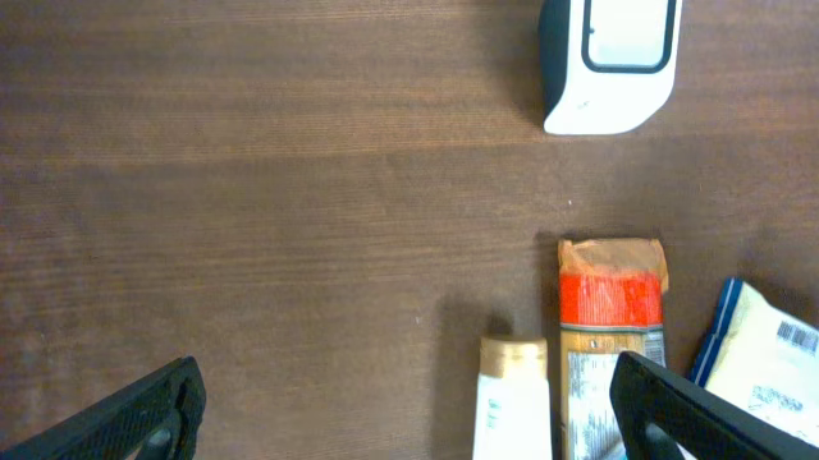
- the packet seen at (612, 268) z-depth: 13 inches
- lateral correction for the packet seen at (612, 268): Right
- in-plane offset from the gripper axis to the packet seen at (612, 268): 6 inches right, 4 inches down
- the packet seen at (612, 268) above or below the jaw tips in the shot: Above
